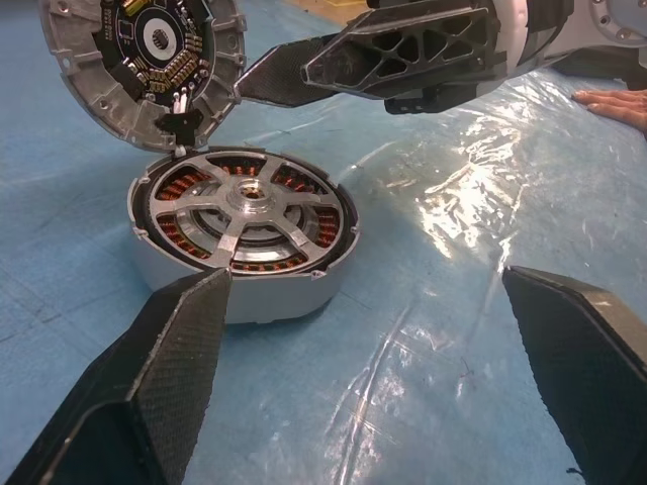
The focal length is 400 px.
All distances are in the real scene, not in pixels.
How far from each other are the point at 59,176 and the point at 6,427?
128 mm

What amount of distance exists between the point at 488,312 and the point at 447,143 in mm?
183

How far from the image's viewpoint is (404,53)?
138 millimetres

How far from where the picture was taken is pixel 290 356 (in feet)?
0.50

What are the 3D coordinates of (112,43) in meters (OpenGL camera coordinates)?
(-0.080, 0.075, -0.148)

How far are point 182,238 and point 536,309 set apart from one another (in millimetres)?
118

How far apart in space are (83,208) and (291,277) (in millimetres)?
115

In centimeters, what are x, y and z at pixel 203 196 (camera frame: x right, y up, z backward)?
(-5.0, 1.9, -16.5)

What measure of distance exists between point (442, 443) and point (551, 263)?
151mm

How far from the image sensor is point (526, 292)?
0.09 metres

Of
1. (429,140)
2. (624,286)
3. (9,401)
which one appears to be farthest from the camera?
(429,140)

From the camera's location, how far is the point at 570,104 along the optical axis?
0.53m

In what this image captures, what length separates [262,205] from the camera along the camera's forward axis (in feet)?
0.55

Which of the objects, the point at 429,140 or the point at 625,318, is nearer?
the point at 625,318

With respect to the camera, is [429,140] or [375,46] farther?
[429,140]

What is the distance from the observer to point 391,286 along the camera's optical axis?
0.635 ft

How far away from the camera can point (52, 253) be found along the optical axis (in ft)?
0.53

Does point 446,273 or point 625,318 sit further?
point 446,273

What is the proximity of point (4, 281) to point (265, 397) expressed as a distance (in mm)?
107

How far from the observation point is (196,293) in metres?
0.08

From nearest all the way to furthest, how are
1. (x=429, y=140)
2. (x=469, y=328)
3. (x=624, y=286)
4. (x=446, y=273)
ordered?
(x=469, y=328), (x=446, y=273), (x=624, y=286), (x=429, y=140)

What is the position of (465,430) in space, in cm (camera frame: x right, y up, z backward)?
(5.2, -7.0, -14.7)

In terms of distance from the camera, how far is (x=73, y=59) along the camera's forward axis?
5.32 inches
